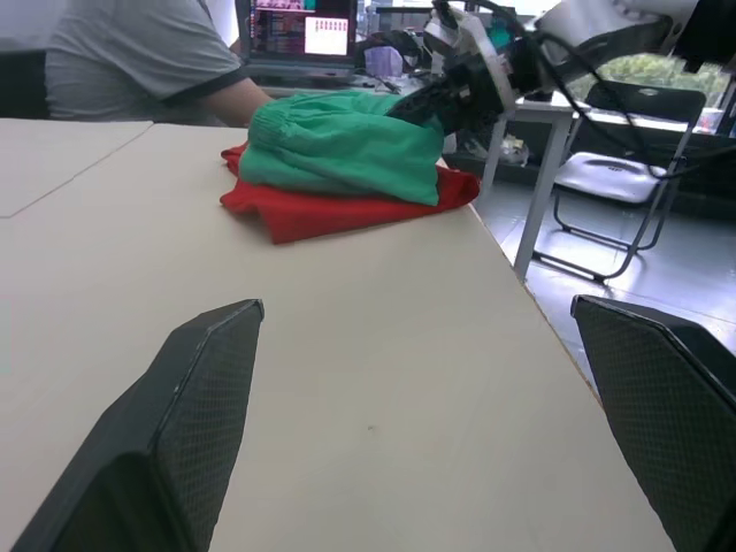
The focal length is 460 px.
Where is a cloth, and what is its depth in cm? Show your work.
Location: (336, 143)
Edges: (249, 132), (441, 153)
Size in pixels = √((441 − 249)² + (153 − 132)²) = 193 px
Physical size ≈ 17.7 cm
Distance from the camera = focal length × physical size ÷ size in pixels = 460 × 17.7 ÷ 193 = 42.2 cm
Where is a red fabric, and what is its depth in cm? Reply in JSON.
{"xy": [294, 215], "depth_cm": 35.1}
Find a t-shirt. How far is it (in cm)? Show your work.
Location: (127, 60)
Edges: (46, 62), (239, 62)
Size in pixels = 239 − 46 = 193 px
Physical size ≈ 34.2 cm
Distance from the camera = focal length × physical size ÷ size in pixels = 460 × 34.2 ÷ 193 = 81.5 cm
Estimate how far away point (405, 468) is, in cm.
17.7
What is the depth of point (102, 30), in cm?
81.0
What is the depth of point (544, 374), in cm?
23.7
